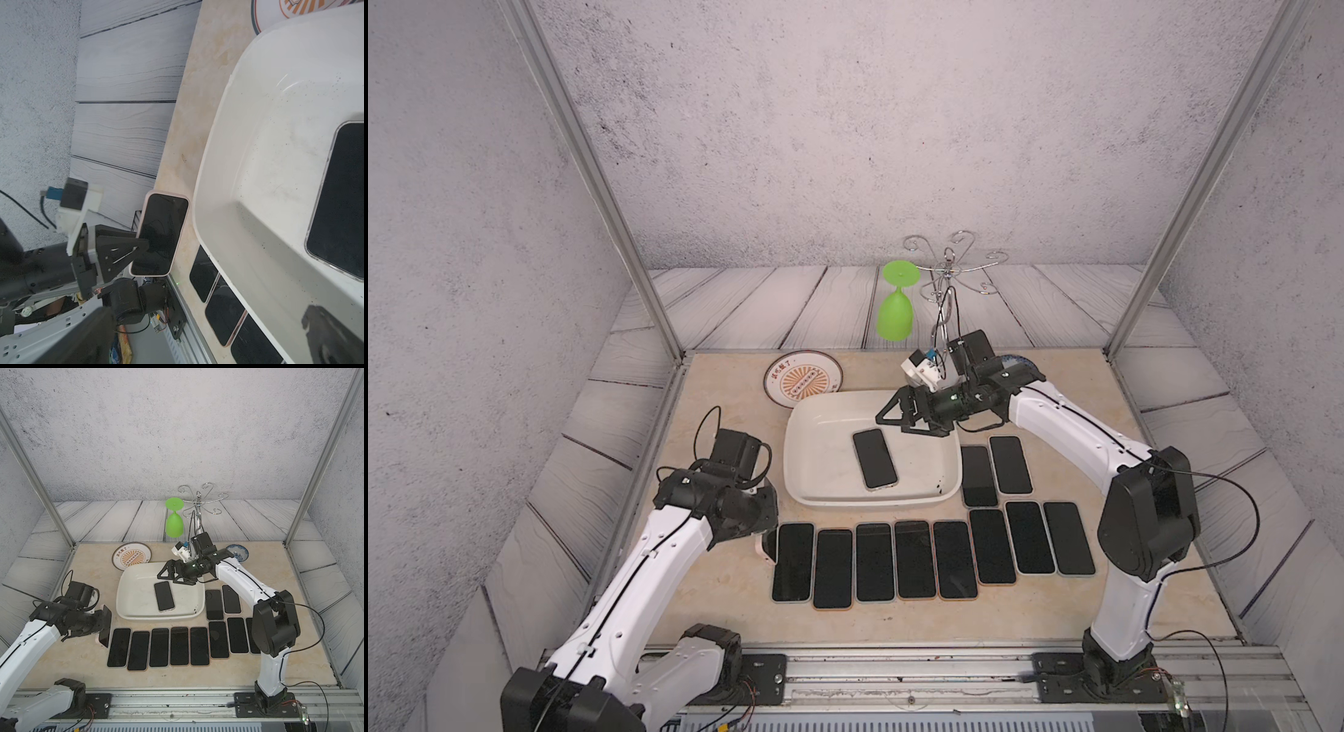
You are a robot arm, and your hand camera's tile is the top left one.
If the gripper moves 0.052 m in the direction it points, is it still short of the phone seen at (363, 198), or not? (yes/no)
Yes.

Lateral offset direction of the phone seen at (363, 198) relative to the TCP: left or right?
Right.

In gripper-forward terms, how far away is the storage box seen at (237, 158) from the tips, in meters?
About 0.249 m.

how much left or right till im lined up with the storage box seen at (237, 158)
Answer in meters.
Right: 0.041 m.

